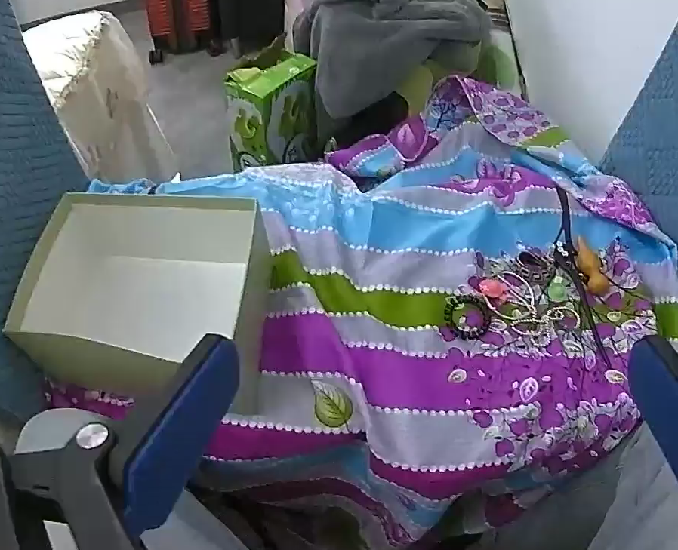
The actual distance between the box at pixel <137, 281> and the surface at <174, 138> is close to 0.97 metres.
The distance between the lens and the box at pixel <137, 281> is 0.52 metres.
Looking through the camera, the surface at <491, 271> is about 0.53 metres away.
The estimated depth of the surface at <245, 338> from the camera is 0.39 metres.
Of the surface at <479, 173> and the surface at <174, 138>, nearest the camera position is the surface at <479, 173>.
The surface at <301, 360> sits 0.45 metres from the camera.
The camera is separated from the surface at <314, 336> by 0.45 metres.
